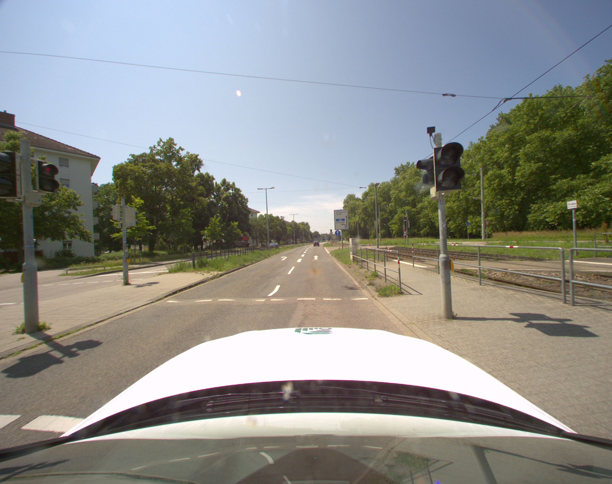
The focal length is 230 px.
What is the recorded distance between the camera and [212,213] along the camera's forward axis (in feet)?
144

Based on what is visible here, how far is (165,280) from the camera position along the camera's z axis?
9063 mm

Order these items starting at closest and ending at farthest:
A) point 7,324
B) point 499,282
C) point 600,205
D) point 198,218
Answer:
1. point 7,324
2. point 499,282
3. point 600,205
4. point 198,218

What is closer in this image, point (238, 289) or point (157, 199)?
point (238, 289)

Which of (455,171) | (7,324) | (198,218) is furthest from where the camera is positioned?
(198,218)

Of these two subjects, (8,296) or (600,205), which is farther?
(600,205)

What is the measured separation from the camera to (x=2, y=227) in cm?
1809

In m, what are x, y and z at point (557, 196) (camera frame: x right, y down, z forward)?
(33.45, -5.95, 31.01)

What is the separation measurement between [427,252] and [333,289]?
1570 cm

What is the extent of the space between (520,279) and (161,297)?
10.8 metres

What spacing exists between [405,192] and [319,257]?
199ft

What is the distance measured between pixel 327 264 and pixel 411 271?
6813mm

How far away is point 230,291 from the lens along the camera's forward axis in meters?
7.11

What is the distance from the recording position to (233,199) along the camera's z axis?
194ft

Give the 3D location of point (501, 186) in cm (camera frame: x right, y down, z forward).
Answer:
(3034, -844, 3627)

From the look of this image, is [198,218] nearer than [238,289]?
No

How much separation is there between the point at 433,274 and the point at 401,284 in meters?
1.75

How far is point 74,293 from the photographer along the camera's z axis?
7937 mm

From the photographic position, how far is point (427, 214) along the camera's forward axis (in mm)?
64934

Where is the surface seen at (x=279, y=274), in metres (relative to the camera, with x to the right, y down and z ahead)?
(-1.44, 1.56, 10.60)

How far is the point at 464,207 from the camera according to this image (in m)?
46.1

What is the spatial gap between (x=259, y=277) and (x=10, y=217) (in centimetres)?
2333

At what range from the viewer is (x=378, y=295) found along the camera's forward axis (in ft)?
20.2
